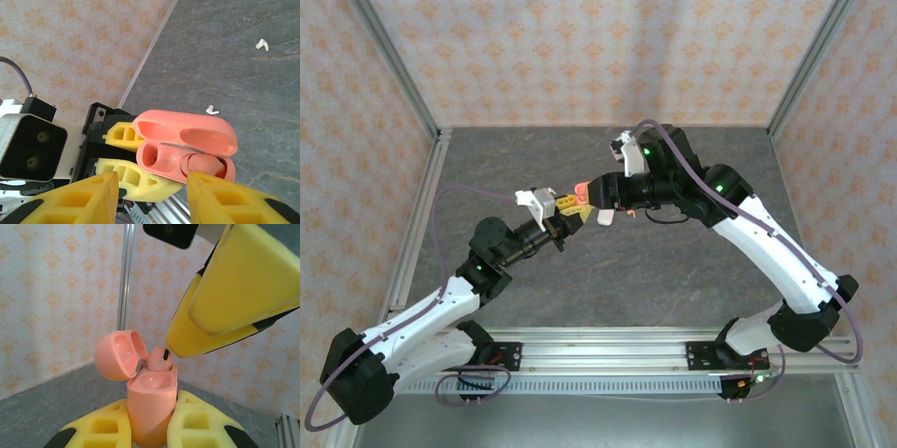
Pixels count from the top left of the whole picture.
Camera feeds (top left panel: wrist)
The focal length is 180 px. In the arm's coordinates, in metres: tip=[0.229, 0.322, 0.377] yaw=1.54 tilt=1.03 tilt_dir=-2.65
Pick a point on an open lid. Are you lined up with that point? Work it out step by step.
Open lid: pixel (187, 129)
Going straight down, the gripper lands at: (171, 180)
Offset right in the image ≈ 0.019 m
Offset up in the image ≈ 0.025 m
Image right, in the arm's axes = (cos(yaw), sin(yaw)) = (cos(1.54), sin(1.54)) = (0.031, 1.000)
Image up, in the arm's axes = (-sin(yaw), cos(yaw)) = (-1.000, 0.031)
Move = offset right × image right + offset up × image up = 0.019 × (0.031, 1.000) + 0.025 × (-1.000, 0.031) = (-0.024, 0.020) m
Goal = tip + move = (0.229, 0.322) + (-0.024, 0.020) = (0.205, 0.342) m
Length of the move = √((-0.024)² + 0.020²) = 0.031 m
Lined up (within 0.02 m)? 0.031 ≥ 0.02, so no
